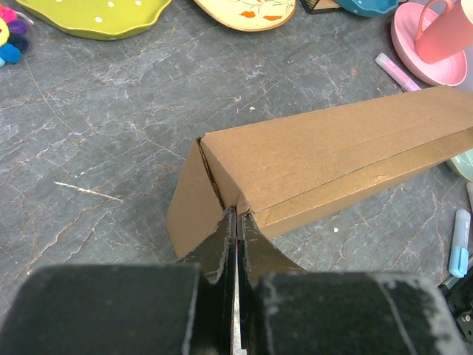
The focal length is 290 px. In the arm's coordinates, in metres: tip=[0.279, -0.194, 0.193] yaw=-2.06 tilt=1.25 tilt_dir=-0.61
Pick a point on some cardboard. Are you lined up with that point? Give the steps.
Cardboard: pixel (296, 169)
Where the gripper would land if lowered straight down: (237, 214)
Gap right in the image ~ 0.030 m
Gap up in the image ~ 0.025 m
Image right, in the arm's axes = (cos(yaw), sin(yaw)) = (cos(-2.06), sin(-2.06)) = (-0.470, -0.883)
Image up, in the arm's axes = (-sin(yaw), cos(yaw)) = (0.883, -0.470)
Move = gap right * image right + gap up * image up = 0.030 * (-0.470, -0.883) + 0.025 * (0.883, -0.470) = (0.008, -0.038) m
New position = tip + move = (0.279, -0.194) + (0.008, -0.038) = (0.287, -0.232) m
Length of the move = sqrt(0.008**2 + (-0.038)**2) = 0.039 m
Lined up (within 0.02 m)? 0.039 >= 0.02, so no
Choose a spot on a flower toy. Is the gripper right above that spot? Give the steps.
Flower toy: pixel (13, 42)
Where the gripper would land if lowered straight down: (237, 214)
Gap right in the image ~ -0.192 m
Gap up in the image ~ 0.204 m
Image right, in the arm's axes = (cos(yaw), sin(yaw)) = (cos(-2.06), sin(-2.06)) = (-0.470, -0.883)
Image up, in the arm's axes = (-sin(yaw), cos(yaw)) = (0.883, -0.470)
Move = gap right * image right + gap up * image up = -0.192 * (-0.470, -0.883) + 0.204 * (0.883, -0.470) = (0.270, 0.074) m
New position = tip + move = (0.279, -0.194) + (0.270, 0.074) = (0.549, -0.120) m
Length of the move = sqrt(0.270**2 + 0.074**2) = 0.280 m
Lined up (within 0.02 m)? 0.280 >= 0.02, so no
